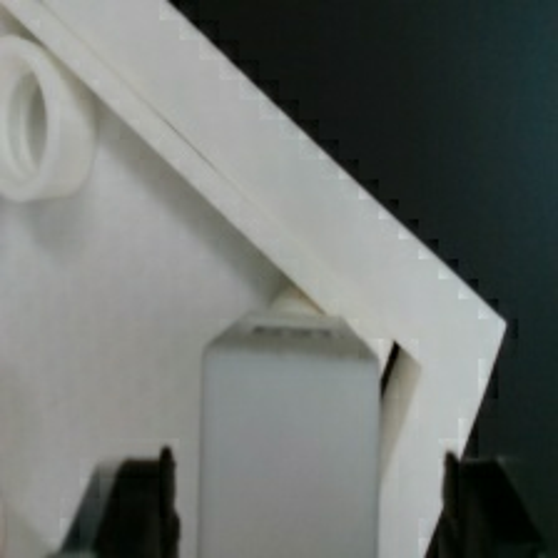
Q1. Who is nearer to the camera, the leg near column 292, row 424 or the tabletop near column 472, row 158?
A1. The leg.

